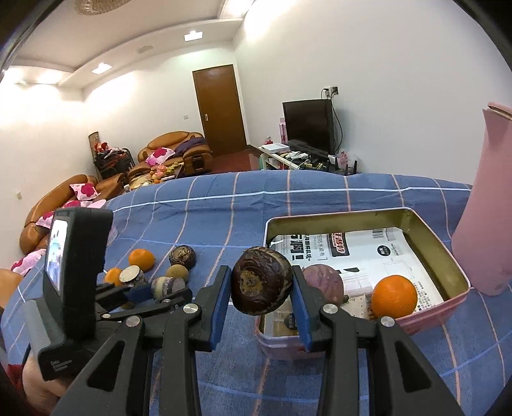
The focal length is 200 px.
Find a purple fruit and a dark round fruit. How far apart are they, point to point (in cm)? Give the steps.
Purple fruit: pixel (323, 283), depth ≈ 14.3 cm
Dark round fruit: pixel (261, 281), depth ≈ 10.2 cm
Offset across the image ≈ 5.2 cm
Depth offset = 14.3 − 10.2 = 4.1 cm
Distance = √(offset across the image² + depth offset²) = √(5.2² + 4.1²) = 6.6 cm
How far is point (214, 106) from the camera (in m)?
3.684
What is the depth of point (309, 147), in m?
1.657
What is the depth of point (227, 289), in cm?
10.0
